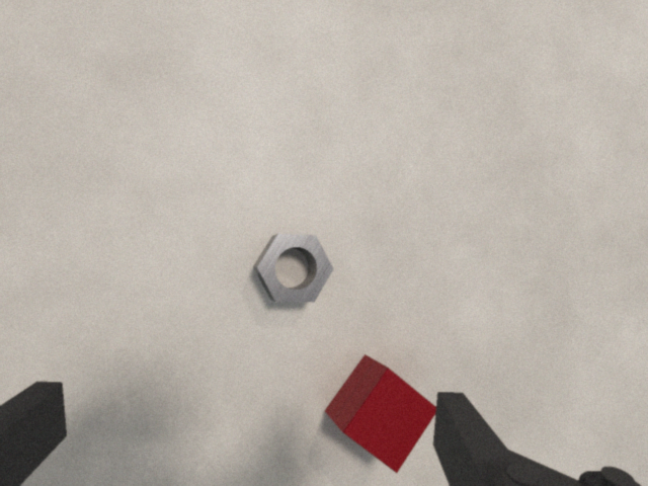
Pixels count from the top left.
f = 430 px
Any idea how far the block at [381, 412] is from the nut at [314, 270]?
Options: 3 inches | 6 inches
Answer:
3 inches
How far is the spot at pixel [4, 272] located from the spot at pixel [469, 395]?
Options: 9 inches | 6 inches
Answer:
9 inches
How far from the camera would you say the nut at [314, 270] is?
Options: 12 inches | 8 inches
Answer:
8 inches
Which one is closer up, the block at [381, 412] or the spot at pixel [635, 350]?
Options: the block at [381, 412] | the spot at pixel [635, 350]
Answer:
the block at [381, 412]
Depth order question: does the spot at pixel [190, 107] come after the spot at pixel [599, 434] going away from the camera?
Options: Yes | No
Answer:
No
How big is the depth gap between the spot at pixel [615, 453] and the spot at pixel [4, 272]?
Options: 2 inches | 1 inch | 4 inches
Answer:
4 inches
